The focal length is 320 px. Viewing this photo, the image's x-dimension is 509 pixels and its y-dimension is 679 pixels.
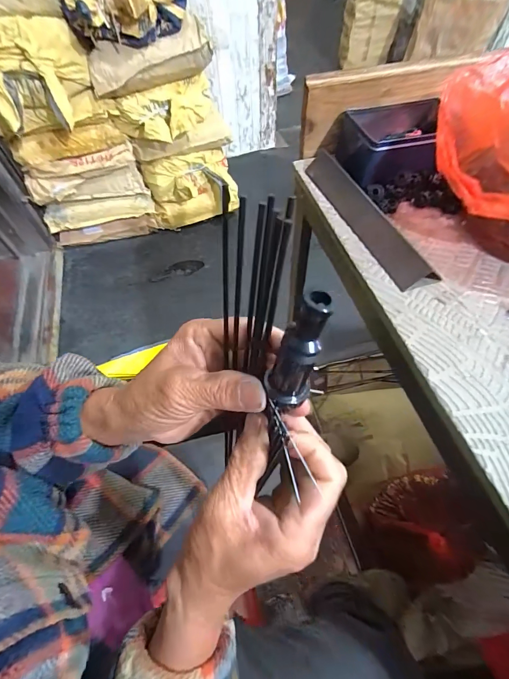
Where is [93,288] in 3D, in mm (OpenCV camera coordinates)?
(-754, -239, 1518)

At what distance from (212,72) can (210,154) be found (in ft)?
1.954

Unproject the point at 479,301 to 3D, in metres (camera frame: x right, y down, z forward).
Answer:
(0.236, -0.040, 0.333)

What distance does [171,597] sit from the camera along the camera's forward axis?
18.2 cm

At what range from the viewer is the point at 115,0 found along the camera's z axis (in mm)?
984

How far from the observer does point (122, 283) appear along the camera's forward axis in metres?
1.503

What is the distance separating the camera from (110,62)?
1116 millimetres

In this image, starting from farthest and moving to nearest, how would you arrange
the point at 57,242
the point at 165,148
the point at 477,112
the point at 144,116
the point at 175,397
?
the point at 57,242
the point at 165,148
the point at 144,116
the point at 477,112
the point at 175,397

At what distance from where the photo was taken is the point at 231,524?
0.163 meters

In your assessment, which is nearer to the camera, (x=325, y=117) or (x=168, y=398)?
(x=168, y=398)

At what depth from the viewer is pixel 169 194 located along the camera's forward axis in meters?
1.514

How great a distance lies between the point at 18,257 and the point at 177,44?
1190 mm

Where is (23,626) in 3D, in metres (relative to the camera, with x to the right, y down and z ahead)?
(-0.121, 0.150, 0.170)

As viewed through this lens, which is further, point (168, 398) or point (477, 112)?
point (477, 112)

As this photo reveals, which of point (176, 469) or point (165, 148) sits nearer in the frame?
point (176, 469)

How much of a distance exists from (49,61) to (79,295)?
841 millimetres

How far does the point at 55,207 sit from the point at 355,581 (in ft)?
5.514

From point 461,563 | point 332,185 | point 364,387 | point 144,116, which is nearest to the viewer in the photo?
point 332,185

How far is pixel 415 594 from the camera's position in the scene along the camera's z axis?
32.13 inches

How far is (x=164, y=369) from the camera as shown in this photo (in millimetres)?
191

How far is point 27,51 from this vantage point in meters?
1.016

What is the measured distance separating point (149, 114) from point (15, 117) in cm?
44.9

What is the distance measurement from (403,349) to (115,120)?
4.824ft
